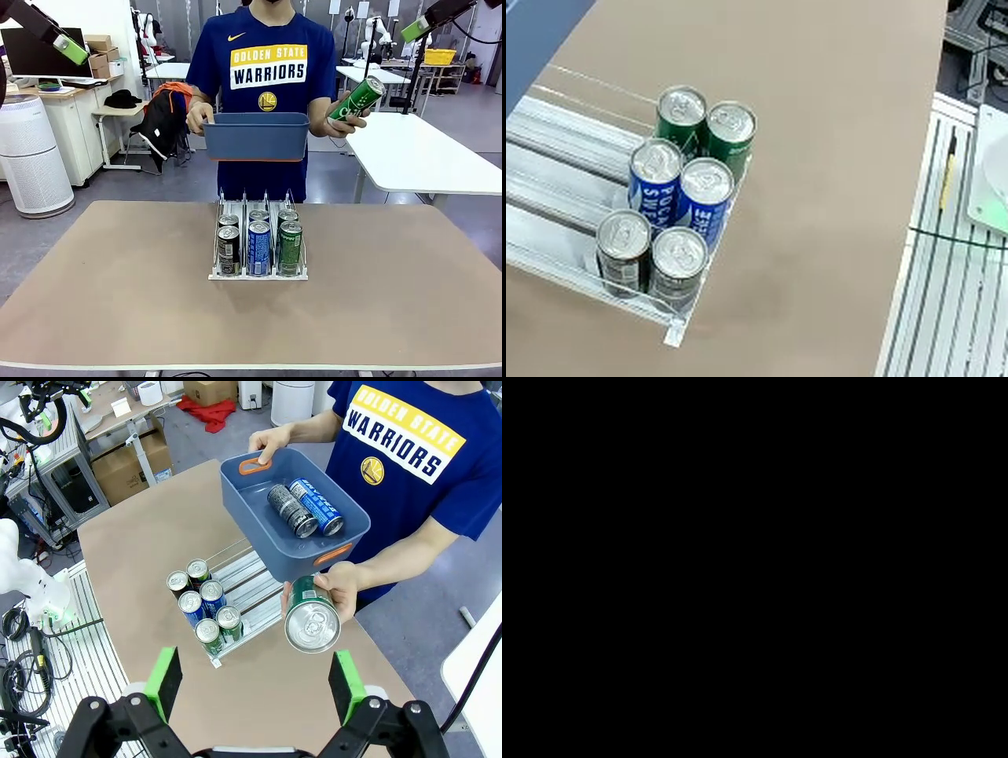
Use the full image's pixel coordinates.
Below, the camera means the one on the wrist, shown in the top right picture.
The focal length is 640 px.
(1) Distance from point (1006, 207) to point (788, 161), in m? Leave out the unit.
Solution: 0.42
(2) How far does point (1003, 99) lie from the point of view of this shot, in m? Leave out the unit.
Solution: 2.16
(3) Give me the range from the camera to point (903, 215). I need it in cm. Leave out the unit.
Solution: 80
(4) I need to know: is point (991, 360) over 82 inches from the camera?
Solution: Nope
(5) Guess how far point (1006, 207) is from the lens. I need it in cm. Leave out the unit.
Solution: 100
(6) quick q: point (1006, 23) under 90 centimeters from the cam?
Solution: Nope
